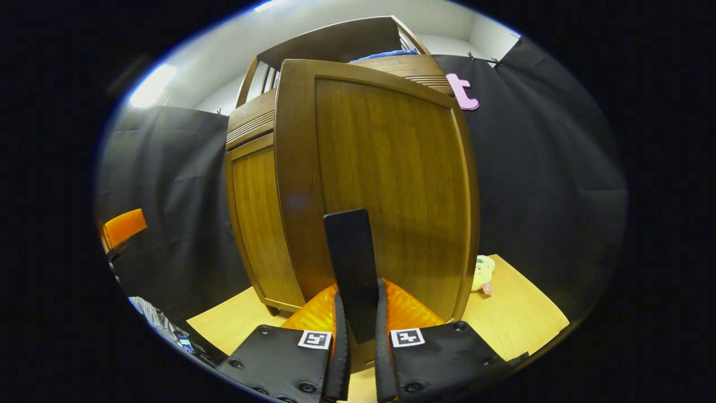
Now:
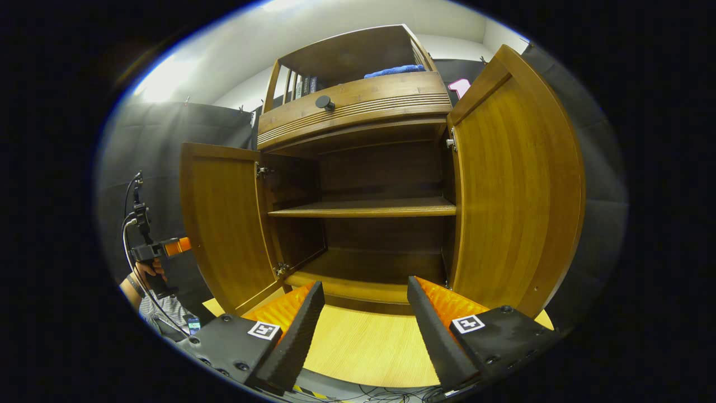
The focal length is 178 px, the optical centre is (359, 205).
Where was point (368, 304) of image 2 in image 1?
hidden
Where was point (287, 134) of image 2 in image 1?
[257, 128]
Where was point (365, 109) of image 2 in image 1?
hidden
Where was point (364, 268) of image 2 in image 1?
hidden
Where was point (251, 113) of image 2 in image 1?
[229, 116]
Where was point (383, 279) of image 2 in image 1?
hidden
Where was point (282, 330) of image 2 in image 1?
on the gripper
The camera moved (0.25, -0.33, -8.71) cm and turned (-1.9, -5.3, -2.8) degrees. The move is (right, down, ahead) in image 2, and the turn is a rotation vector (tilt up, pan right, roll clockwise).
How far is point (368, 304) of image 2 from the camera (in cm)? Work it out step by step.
Same point in image 1: hidden, so can't triangulate
Estimated depth ≈ 52.9 cm
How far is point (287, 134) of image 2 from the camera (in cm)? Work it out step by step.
Same point in image 1: (257, 128)
Lens distortion: too large to triangulate
Estimated depth ≈ 44.0 cm
